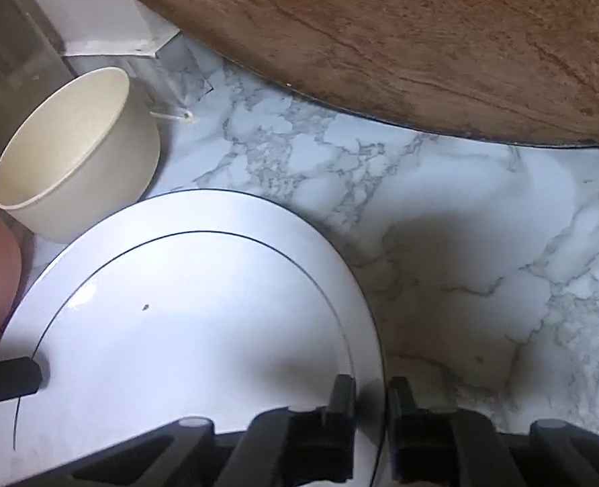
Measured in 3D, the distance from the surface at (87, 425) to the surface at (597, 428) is 0.210m.
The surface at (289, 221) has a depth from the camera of 0.188m.
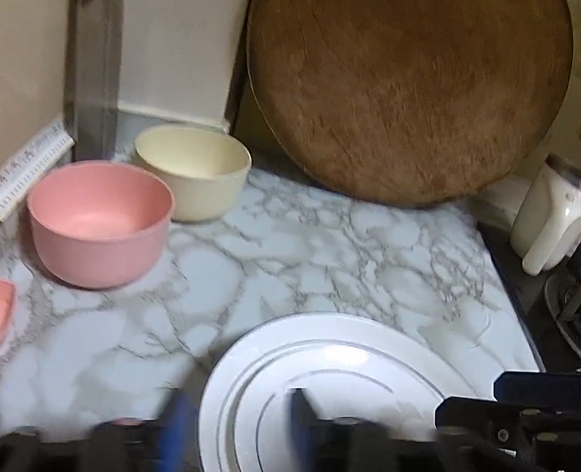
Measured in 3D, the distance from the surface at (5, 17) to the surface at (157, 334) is 0.251m.
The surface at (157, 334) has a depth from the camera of 0.317m.
